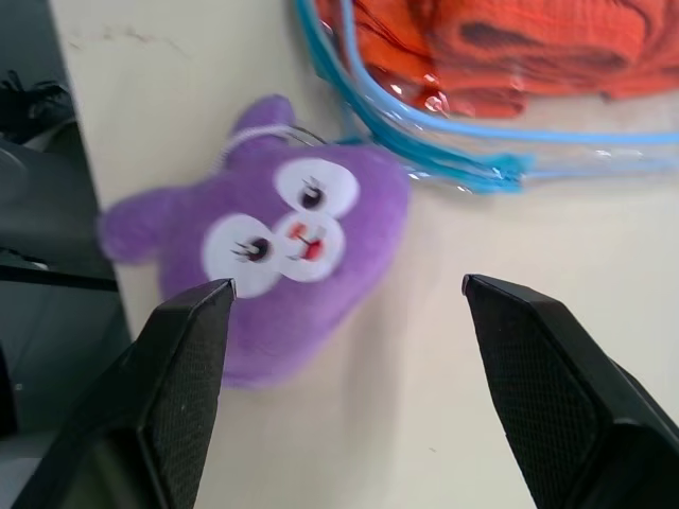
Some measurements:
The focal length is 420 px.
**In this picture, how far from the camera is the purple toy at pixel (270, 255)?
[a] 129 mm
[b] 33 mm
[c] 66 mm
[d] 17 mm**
a

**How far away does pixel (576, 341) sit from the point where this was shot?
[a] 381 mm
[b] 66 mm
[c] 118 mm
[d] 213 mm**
b

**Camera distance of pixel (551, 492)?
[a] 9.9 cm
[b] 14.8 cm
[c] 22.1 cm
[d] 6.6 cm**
d

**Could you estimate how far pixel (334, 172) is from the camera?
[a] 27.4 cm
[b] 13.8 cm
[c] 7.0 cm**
b

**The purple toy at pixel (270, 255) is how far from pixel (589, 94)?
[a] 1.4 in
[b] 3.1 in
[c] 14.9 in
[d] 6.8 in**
d

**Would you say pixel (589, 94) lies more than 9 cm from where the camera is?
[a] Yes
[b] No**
a

